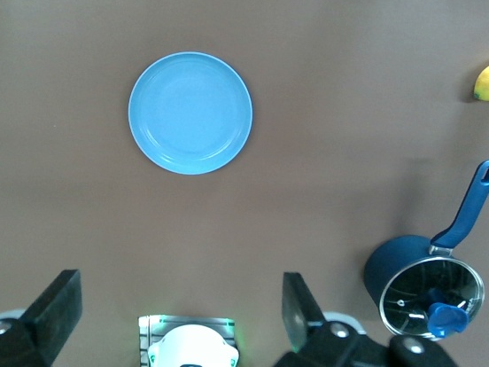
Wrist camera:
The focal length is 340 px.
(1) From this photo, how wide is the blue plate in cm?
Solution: roughly 20.0 cm
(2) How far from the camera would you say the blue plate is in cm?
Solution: roughly 56.7 cm
